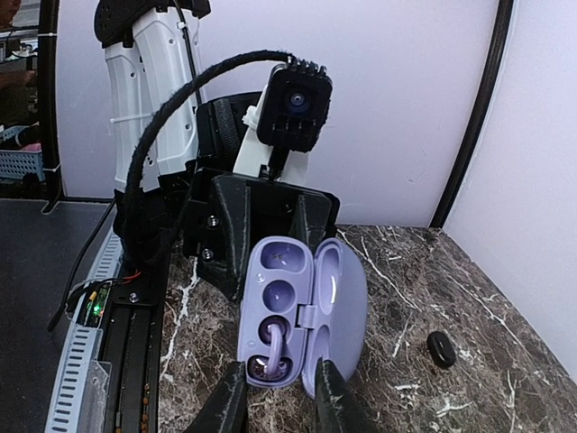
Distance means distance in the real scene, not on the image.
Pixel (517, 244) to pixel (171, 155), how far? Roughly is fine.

About 0.74m.

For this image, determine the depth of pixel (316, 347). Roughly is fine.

About 0.11m.

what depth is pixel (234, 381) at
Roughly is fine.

About 0.08m.

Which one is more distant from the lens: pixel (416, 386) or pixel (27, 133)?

Pixel (27, 133).

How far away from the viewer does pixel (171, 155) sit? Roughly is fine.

About 0.30m.

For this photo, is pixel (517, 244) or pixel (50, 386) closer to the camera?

Pixel (50, 386).

